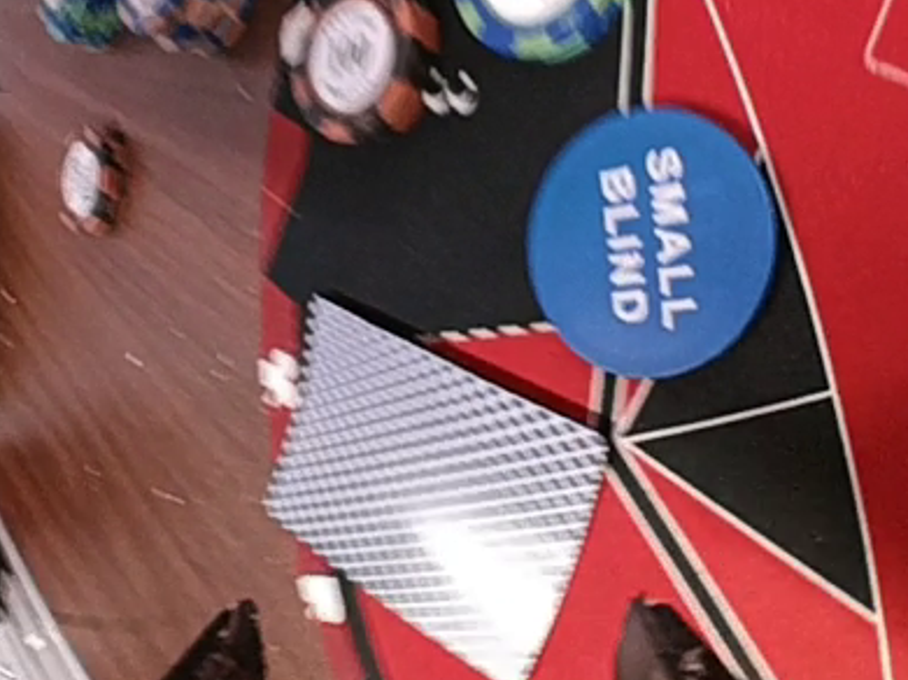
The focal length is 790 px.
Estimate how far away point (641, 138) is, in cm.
14.0
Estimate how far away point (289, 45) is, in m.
0.214
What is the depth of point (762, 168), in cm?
12.8
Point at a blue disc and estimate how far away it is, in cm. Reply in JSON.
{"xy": [650, 243], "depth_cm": 13.7}
